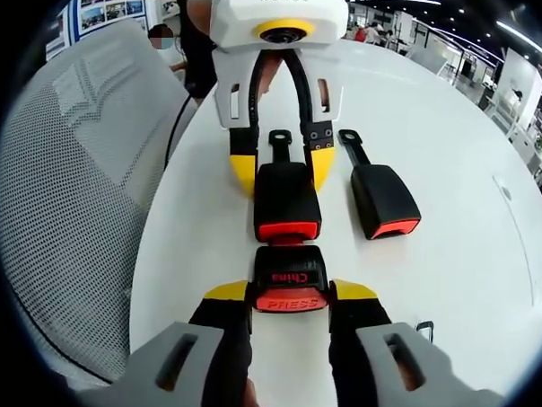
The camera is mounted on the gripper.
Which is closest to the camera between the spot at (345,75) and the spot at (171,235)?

the spot at (171,235)

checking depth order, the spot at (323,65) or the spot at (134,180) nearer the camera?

the spot at (323,65)

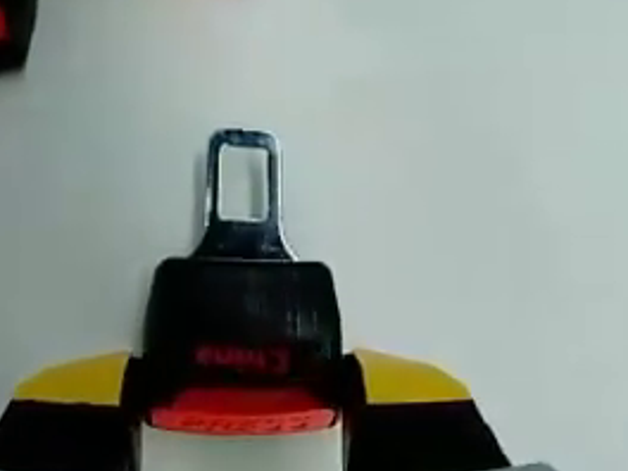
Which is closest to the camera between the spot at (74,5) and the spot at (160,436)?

the spot at (160,436)

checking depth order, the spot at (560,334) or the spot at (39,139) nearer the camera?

the spot at (39,139)

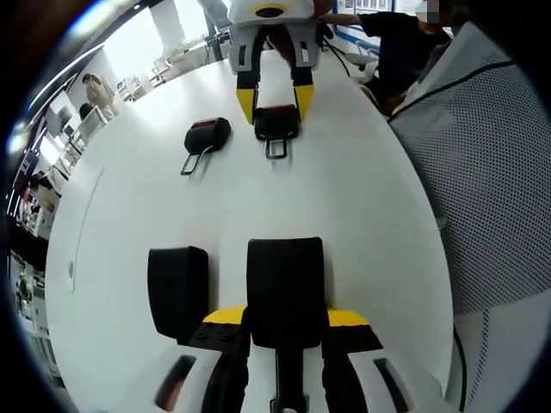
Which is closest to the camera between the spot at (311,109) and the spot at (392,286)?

the spot at (392,286)

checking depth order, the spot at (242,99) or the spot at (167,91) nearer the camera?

the spot at (242,99)

